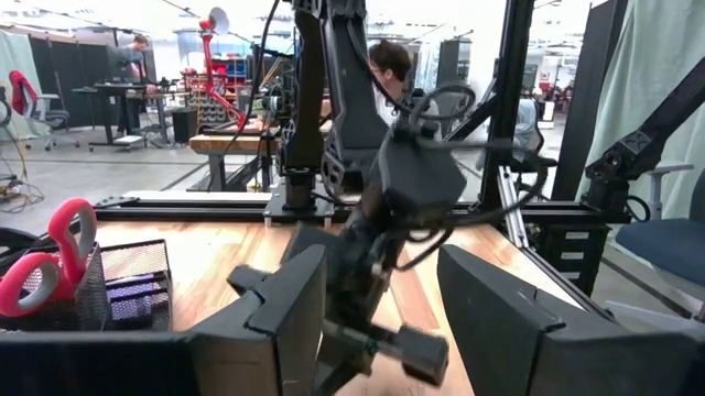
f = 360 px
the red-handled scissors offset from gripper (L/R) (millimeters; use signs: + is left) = +213
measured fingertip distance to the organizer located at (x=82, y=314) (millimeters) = 269
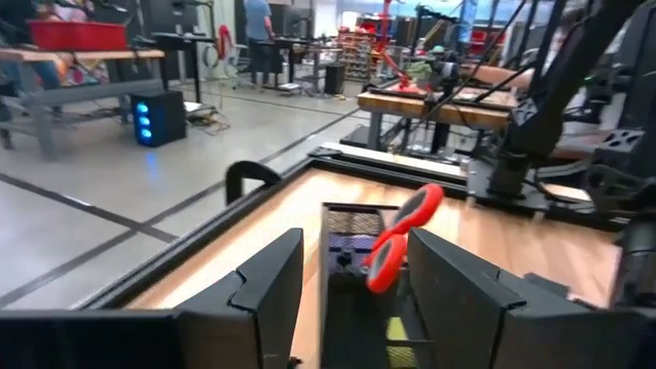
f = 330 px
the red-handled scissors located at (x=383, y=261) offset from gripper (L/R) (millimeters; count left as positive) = -22
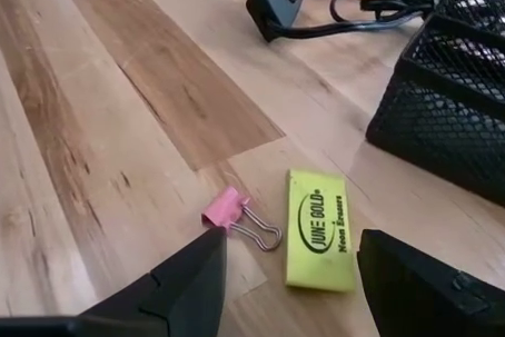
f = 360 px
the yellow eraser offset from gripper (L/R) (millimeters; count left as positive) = -7
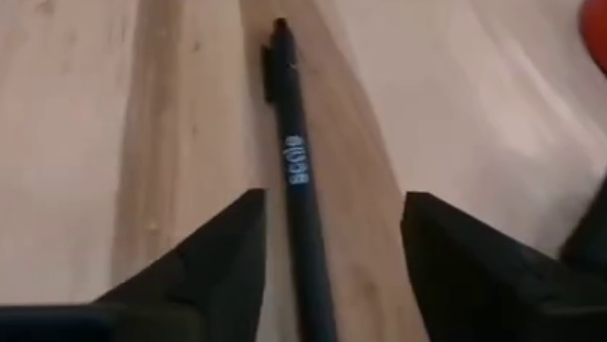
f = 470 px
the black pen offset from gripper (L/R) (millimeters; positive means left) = +18
